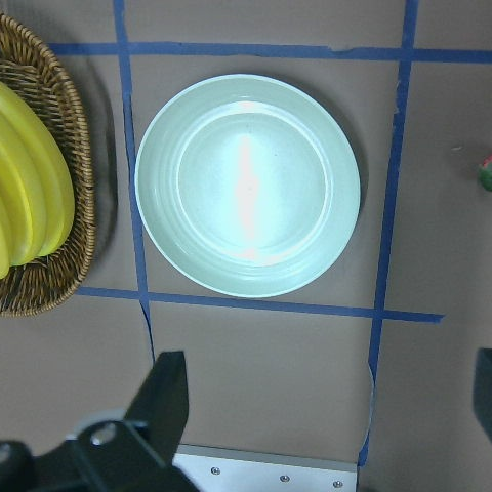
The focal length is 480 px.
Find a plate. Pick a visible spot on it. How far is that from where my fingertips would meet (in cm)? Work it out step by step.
Where the fingertips would meet: at (329, 360), depth ≈ 15.9 cm
Plate: at (247, 179), depth ≈ 42.9 cm
Forward = object depth − fingertip depth = 42.9 − 15.9 = 27.0 cm
Right of the fingertips ≈ -5.4 cm
Down from the fingertips ≈ -9.7 cm
Straight-line distance = √(forward² + right² + down²) = √(27.0² + (-5.4)² + (-9.7)²) = 29.2 cm
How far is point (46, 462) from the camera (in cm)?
9.8
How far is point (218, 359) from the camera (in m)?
0.507
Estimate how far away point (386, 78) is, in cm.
39.3
